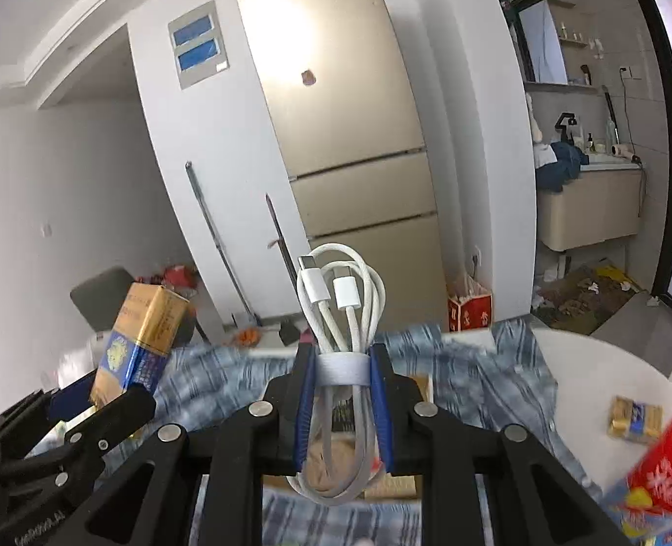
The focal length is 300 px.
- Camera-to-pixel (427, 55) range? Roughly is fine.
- 1.23 metres
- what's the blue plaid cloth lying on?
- It's lying on the white table.
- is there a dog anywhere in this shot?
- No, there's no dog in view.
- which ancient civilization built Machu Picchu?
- The Inca built Machu Picchu in the 15th century.
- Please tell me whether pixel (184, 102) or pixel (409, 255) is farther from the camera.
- pixel (184, 102)
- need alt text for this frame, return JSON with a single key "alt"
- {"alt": "Robot gripper holding a coiled white cable in front of a table with a plaid cloth, with a room in the background"}
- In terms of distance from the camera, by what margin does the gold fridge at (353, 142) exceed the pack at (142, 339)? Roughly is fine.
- 0.88 metres
